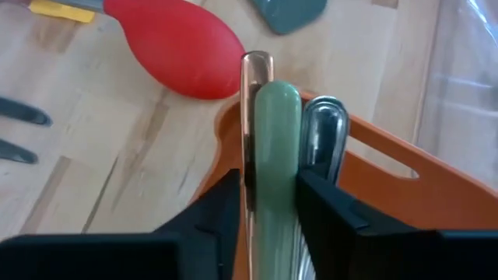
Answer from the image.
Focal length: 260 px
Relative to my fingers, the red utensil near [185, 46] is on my left.
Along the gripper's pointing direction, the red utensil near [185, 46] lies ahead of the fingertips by 96 mm.
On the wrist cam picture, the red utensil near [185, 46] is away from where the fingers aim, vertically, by 54 mm up.
